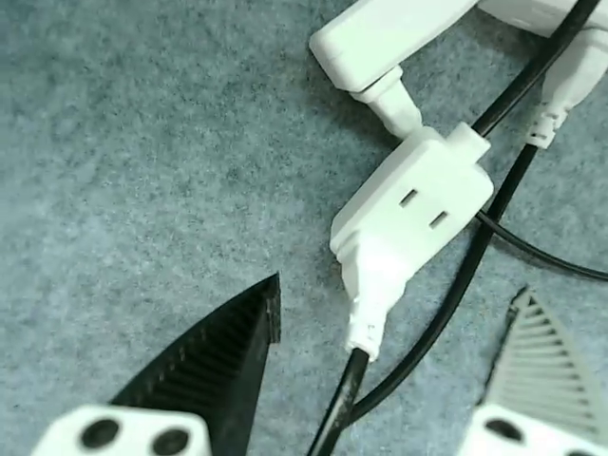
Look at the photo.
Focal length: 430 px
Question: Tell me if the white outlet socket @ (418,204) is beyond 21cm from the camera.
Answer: no

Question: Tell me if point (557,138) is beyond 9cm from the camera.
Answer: yes

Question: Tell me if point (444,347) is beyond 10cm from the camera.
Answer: yes

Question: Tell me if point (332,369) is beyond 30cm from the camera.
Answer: no

